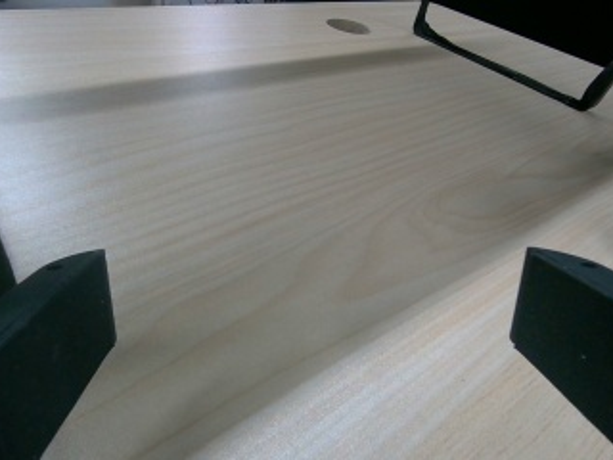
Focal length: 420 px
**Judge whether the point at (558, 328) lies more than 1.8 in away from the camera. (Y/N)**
Y

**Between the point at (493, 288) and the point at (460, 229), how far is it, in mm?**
38 mm

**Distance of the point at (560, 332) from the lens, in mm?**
85 mm

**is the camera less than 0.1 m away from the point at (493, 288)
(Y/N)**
N

